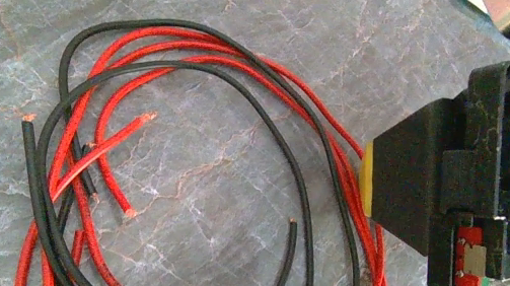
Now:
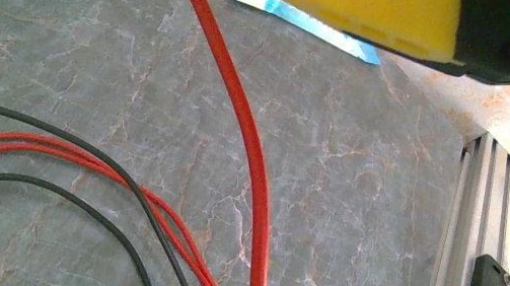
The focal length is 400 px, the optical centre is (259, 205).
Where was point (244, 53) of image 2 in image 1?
[459, 48]
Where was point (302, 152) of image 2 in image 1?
hidden
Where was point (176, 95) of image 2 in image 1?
[391, 64]
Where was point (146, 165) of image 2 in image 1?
[353, 116]
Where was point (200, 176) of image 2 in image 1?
hidden
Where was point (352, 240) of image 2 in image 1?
out of view
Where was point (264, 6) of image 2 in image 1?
[487, 9]
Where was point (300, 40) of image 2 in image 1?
out of view
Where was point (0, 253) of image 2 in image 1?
[223, 142]
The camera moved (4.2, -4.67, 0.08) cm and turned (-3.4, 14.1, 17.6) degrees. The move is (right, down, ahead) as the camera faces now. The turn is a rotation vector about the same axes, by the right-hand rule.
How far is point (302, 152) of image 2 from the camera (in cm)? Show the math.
In image 1: hidden, so can't triangulate
Depth ≈ 30.4 cm
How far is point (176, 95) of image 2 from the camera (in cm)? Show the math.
In image 1: (391, 64)
Lens distortion: small
With the camera's turn undone = (391, 64) rotated by (3.4, -14.1, -17.6) degrees = (240, 24)
Parallax in y = 24 - 95 = -71 px
Pixels from centre = 24 - 205 = -181 px
Depth = (focal length × move down - pixels from centre × move ahead) / parallax = (400 × (-4.67) - (-181) × 0.08) / (-71) = (-1868 - (-14.48)) / (-71) = -1853.52 / (-71) = 26.1 cm
